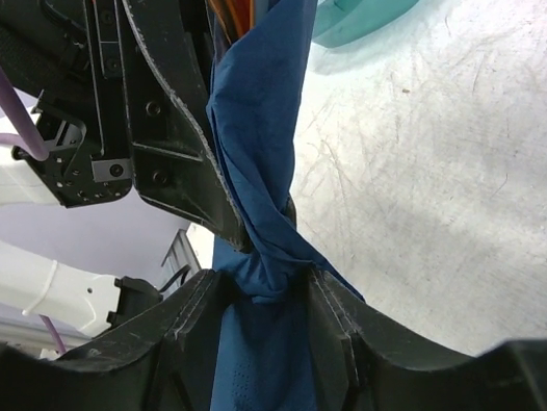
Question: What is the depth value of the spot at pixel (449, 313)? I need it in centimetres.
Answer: approximately 28.6 cm

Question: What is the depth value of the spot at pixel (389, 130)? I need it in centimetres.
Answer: approximately 40.9 cm

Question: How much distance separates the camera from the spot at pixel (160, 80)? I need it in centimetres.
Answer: approximately 14.5 cm

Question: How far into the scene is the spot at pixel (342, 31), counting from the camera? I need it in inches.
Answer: approximately 19.2 in

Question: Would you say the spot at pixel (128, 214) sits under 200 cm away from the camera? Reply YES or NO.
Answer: YES

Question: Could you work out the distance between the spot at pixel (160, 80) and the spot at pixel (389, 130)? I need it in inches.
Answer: approximately 12.1 in

